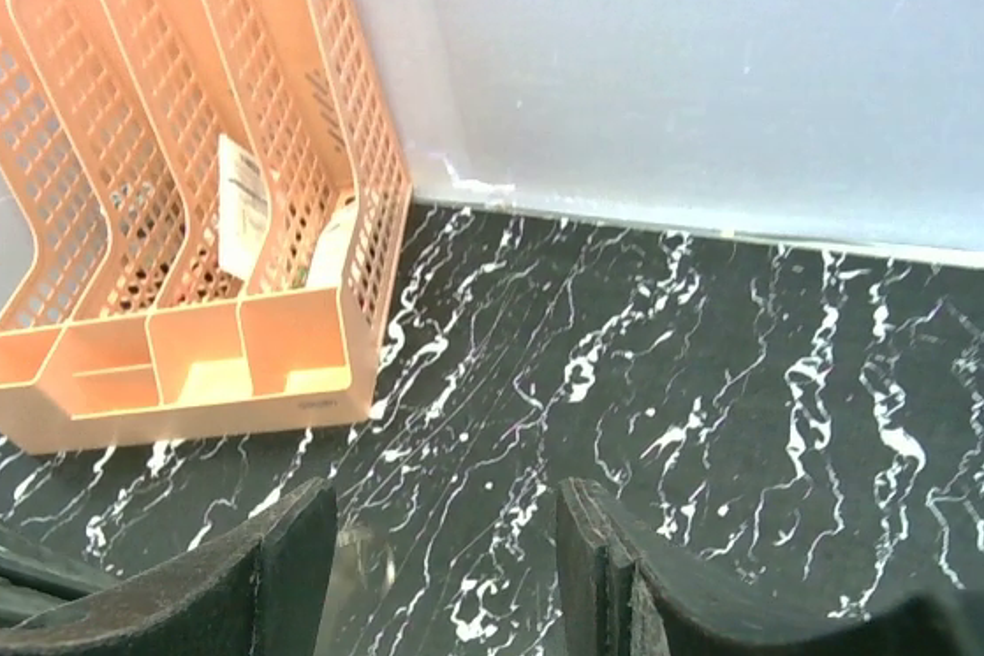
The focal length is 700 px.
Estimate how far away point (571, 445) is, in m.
0.488
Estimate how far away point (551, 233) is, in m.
0.639
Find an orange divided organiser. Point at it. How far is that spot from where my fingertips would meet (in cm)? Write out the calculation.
Where the fingertips would meet: pixel (444, 490), depth ≈ 14.9 cm
Orange divided organiser: pixel (102, 90), depth ≈ 62.5 cm
Ahead = object depth - fingertip depth = 62.5 - 14.9 = 47.6 cm
Right of the fingertips ≈ -33.8 cm
Down from the fingertips ≈ -31.1 cm
Total distance = √(ahead² + right² + down²) = √(47.6² + (-33.8)² + (-31.1)²) = 66.1 cm
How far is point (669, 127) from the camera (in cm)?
56.5
